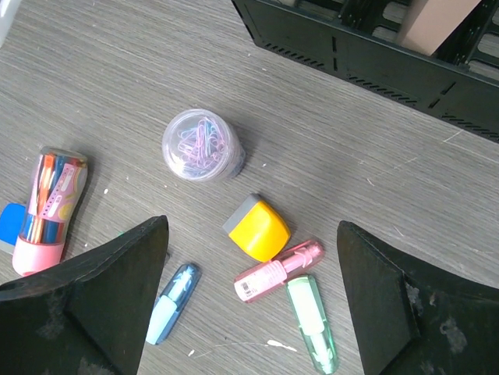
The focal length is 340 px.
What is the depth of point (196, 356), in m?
0.325
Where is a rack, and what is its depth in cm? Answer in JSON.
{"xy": [329, 34], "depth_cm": 23.2}
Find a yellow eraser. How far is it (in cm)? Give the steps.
Position in the image: (256, 228)
Edges: (237, 210), (280, 250)
Apparent size = √((280 − 237)² + (250 − 210)²) = 59 px
Real size ≈ 5.1 cm
Depth = focal length × real size / apparent size = 340 × 5.1 / 59 = 29.4 cm
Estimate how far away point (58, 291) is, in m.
0.071
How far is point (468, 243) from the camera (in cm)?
27.3
